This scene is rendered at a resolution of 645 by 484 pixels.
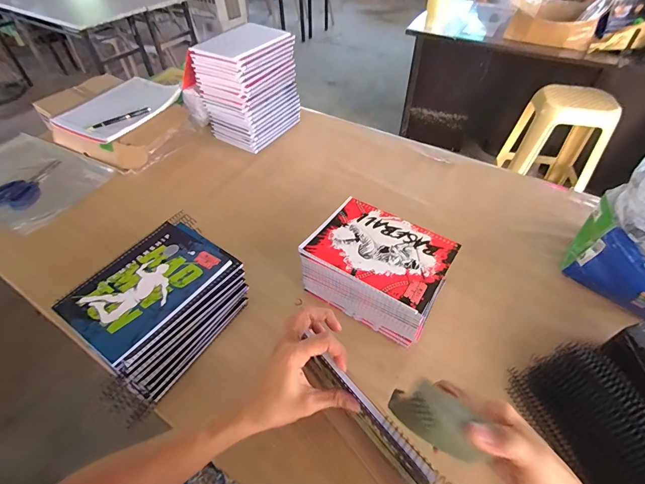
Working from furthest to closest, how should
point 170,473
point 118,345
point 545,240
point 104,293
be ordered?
point 545,240
point 104,293
point 118,345
point 170,473

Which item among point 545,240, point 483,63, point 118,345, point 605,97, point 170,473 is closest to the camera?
point 170,473

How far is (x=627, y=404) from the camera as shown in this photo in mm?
477

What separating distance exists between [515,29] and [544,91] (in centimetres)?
40.8

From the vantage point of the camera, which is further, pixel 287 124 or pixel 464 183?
pixel 287 124

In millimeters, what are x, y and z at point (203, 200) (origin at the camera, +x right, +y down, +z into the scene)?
(-286, -98, 818)

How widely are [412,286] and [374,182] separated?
0.435m

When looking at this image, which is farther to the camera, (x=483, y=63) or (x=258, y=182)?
(x=483, y=63)

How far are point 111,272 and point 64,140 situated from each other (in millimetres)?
724

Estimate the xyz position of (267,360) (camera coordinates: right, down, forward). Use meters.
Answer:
(-0.061, 0.130, 0.376)

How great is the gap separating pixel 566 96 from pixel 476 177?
58.62 inches

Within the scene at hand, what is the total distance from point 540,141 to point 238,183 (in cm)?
179.2

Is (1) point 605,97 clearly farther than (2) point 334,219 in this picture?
Yes

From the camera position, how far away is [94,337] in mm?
454

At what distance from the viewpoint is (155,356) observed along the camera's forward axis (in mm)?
472

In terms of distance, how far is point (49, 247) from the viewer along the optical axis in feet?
2.519

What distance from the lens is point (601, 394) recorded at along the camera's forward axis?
0.499 m

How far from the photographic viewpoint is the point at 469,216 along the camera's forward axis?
2.664ft

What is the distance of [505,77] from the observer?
234.1 cm

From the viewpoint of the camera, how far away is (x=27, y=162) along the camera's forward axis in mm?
964

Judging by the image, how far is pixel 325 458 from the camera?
1.454ft

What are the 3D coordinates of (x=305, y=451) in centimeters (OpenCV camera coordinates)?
(-2.2, 27.8, 45.4)

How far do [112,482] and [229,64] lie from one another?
2.697ft
